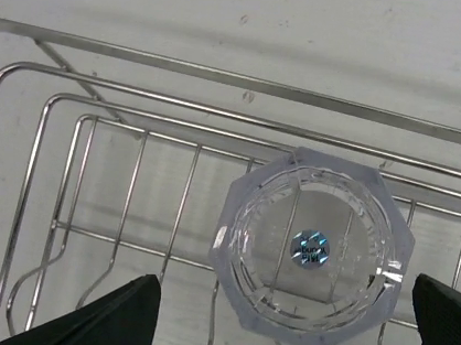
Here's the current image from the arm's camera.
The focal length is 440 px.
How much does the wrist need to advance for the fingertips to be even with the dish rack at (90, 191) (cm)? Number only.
10.1
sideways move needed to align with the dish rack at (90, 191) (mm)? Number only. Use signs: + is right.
-119
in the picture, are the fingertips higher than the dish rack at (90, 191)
no
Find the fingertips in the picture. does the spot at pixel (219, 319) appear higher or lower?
lower
